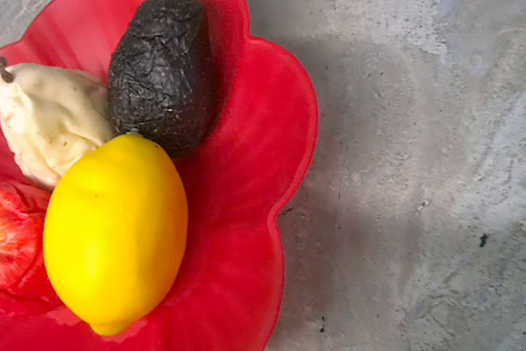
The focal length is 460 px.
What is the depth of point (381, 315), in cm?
20.2
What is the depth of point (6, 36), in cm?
40.1
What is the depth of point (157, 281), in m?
0.21
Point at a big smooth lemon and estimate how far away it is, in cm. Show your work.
Pixel: (117, 213)
Edges: (57, 293), (177, 172)
Apparent size = √((177 − 57)² + (293 − 172)²) = 170 px
Actual size ≈ 7.5 cm
Depth = focal length × actual size ÷ apparent size = 460 × 7.5 ÷ 170 = 20.3 cm
